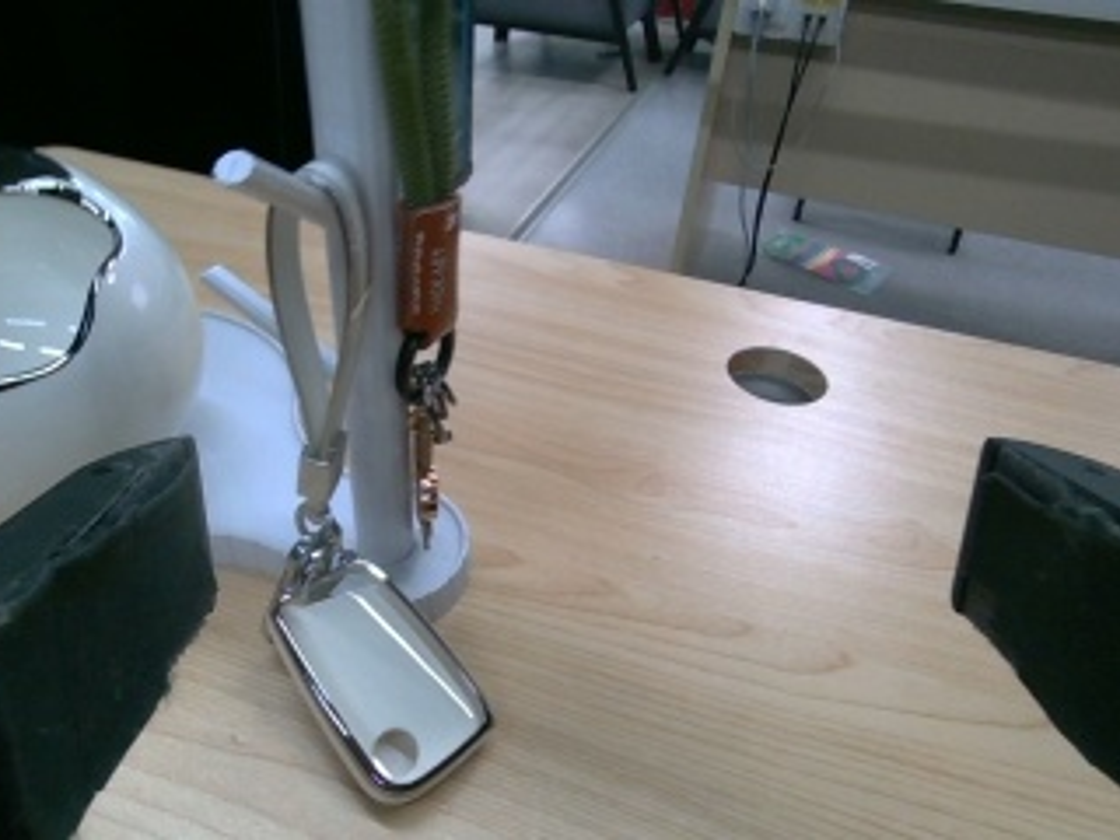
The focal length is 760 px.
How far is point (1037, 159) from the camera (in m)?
1.27
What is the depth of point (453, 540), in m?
0.27
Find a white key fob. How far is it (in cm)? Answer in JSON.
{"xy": [393, 698], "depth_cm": 21.5}
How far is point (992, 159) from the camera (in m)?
1.29
